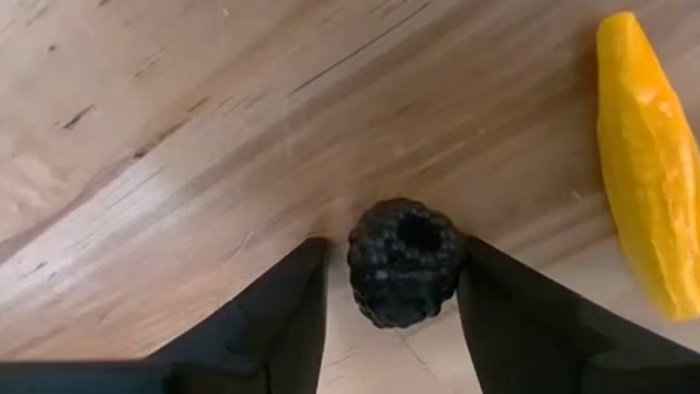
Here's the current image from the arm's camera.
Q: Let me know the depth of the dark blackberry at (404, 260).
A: approximately 97 mm
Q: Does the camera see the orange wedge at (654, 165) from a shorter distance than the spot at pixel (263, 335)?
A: no
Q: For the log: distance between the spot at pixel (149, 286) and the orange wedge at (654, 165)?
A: approximately 111 mm
